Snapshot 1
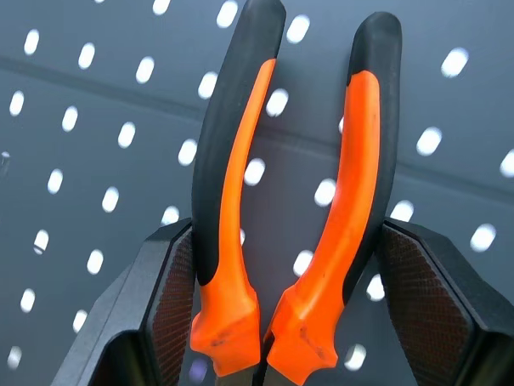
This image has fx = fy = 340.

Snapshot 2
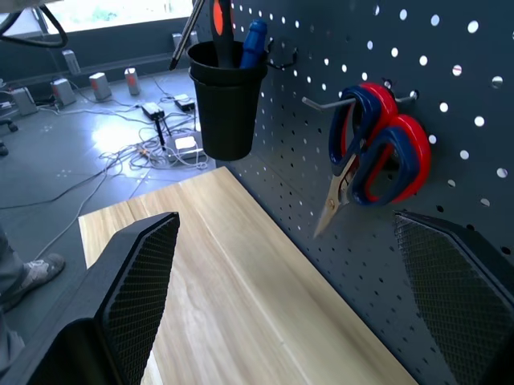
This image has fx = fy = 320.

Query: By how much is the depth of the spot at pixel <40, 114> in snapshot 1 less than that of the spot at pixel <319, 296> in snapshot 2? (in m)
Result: 0.299 meters
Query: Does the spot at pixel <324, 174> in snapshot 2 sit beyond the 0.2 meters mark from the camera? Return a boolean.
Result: true
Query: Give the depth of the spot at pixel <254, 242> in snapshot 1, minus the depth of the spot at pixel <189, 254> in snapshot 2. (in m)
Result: -0.377 meters
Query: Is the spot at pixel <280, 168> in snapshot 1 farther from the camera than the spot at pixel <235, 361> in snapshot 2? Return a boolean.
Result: false
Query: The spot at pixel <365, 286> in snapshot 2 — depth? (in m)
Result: approx. 0.375 meters
